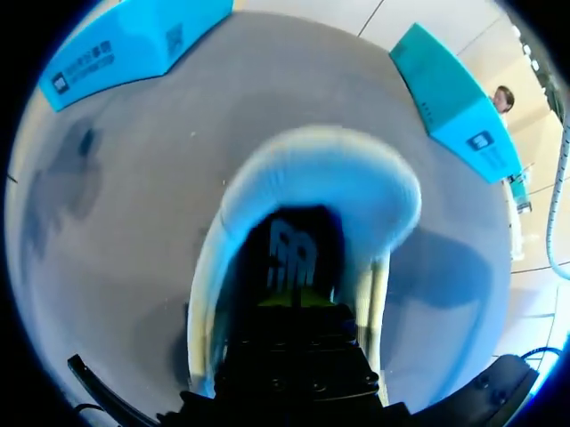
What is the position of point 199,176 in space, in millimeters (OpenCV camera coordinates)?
(-80, -34, 135)

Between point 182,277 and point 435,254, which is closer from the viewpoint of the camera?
point 182,277

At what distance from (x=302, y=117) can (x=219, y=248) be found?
165 mm

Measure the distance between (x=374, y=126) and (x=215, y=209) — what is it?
203 millimetres

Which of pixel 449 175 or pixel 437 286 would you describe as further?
pixel 449 175

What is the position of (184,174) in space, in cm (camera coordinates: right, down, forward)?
(-9.3, -3.6, 13.2)

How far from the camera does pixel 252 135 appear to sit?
154mm

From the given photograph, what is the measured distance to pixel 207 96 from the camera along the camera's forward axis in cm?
14.9

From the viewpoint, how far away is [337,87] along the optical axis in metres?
0.199

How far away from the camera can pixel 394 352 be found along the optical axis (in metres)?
0.150

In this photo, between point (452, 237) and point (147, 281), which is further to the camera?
point (452, 237)

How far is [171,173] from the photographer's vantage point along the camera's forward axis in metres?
0.129

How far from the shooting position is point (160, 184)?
0.124 meters

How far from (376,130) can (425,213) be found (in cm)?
12.0

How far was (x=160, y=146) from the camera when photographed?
0.129m

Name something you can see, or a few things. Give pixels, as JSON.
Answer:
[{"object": "white shoe collar", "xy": [303, 160]}, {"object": "dark insole", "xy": [293, 253]}]

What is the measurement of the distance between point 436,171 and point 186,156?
322mm

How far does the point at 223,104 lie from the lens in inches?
6.01
